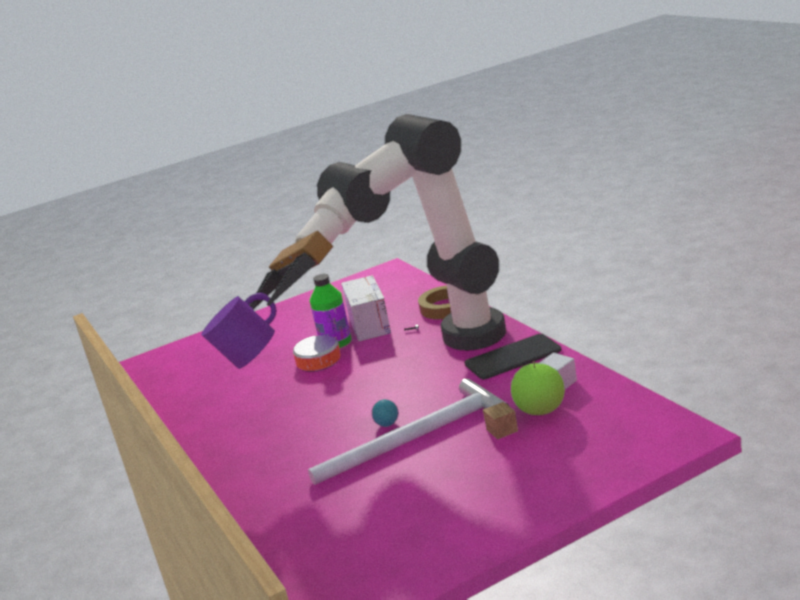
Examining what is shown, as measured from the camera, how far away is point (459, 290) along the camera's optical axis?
70.94 inches

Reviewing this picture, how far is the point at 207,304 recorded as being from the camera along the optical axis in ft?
12.959

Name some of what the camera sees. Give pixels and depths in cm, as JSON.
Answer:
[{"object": "ball", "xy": [385, 413], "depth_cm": 161.2}, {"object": "block", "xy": [500, 420], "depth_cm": 153.6}]

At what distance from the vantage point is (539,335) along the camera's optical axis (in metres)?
1.813

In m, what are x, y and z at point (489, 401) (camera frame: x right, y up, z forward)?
(0.141, -0.160, 1.605)

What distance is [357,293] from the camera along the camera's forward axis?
6.429 ft

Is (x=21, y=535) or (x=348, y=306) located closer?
(x=348, y=306)

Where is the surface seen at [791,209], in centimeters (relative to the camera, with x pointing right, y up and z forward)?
(145.0, 33.5, 377.1)

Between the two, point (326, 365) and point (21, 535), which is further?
point (21, 535)

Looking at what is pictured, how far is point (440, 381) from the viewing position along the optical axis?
1742mm

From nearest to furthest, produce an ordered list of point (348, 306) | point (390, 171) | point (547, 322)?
point (390, 171) < point (348, 306) < point (547, 322)

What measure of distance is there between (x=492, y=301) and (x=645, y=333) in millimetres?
599

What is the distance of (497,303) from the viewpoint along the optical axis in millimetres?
3487

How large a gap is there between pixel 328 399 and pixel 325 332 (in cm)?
19.7

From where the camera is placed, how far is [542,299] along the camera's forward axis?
345.2cm

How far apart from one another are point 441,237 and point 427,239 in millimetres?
2411

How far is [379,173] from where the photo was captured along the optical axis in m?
1.694

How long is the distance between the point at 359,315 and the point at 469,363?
0.264 meters
